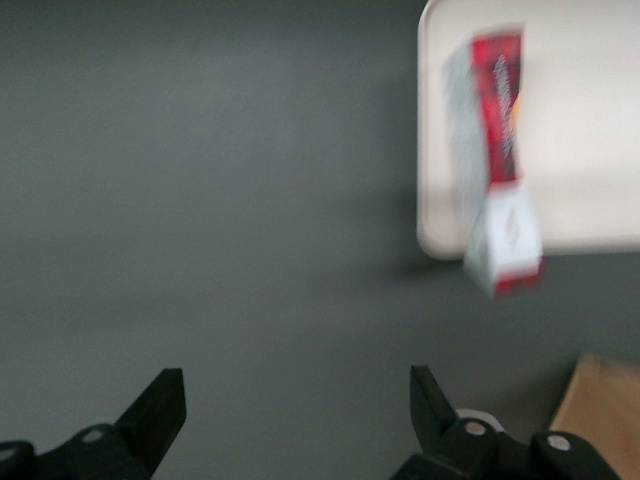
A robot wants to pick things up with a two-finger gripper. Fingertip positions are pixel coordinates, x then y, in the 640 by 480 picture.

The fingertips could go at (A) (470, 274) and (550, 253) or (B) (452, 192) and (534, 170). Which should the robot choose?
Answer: B

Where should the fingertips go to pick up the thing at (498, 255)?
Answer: [[454, 190], [530, 168]]

